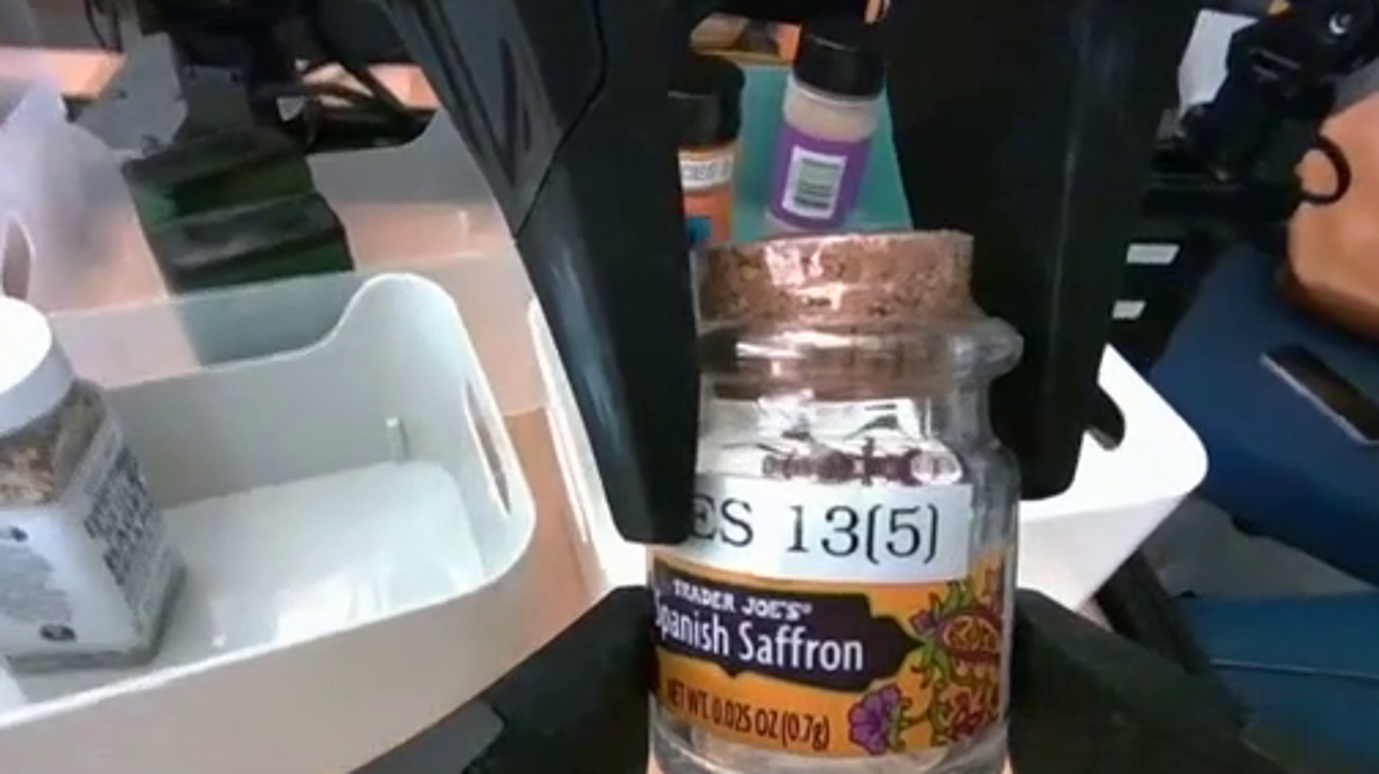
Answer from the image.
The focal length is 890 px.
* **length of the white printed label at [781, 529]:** 25mm
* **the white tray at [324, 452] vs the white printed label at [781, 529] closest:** The white printed label
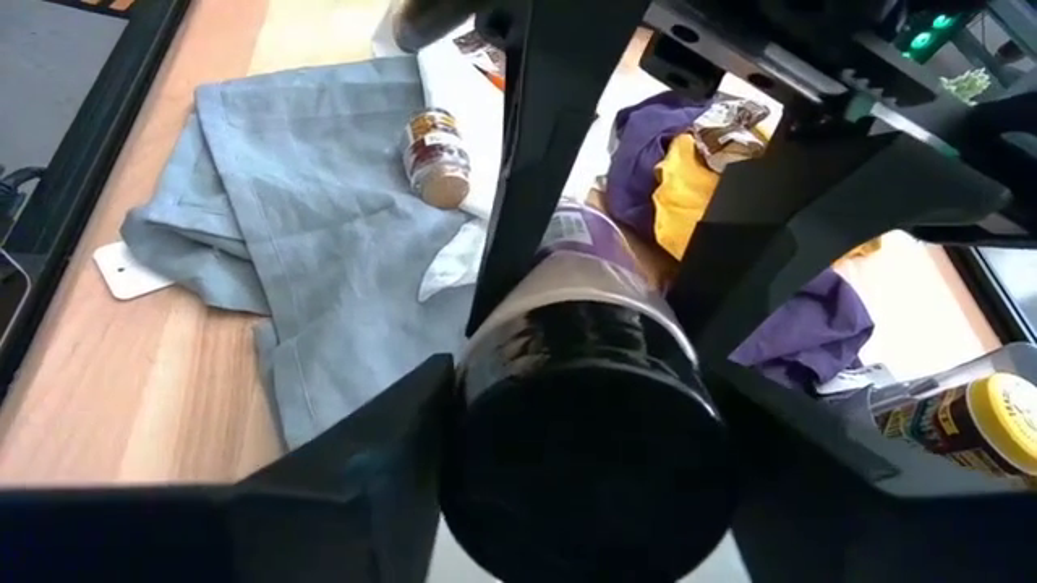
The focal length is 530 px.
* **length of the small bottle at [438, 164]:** 66mm
